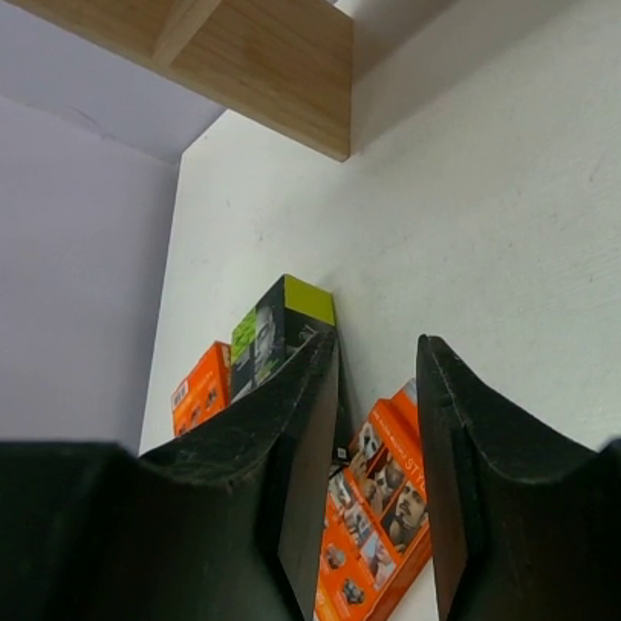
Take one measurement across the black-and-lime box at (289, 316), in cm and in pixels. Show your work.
Physical size ~ 10.8 cm
Edge pixels: (232, 361), (323, 290)
Apparent size = sqrt((323 - 232)**2 + (361 - 290)**2) = 115 px
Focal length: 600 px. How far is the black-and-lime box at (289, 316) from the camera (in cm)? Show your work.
Distance = focal length * physical size / apparent size = 600 * 10.8 / 115 = 56.3 cm
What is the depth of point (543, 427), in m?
0.086
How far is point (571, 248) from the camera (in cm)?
39.1
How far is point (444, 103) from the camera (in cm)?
53.4
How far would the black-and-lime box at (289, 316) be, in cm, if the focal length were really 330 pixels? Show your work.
Distance = focal length * physical size / apparent size = 330 * 10.8 / 115 = 31.0 cm
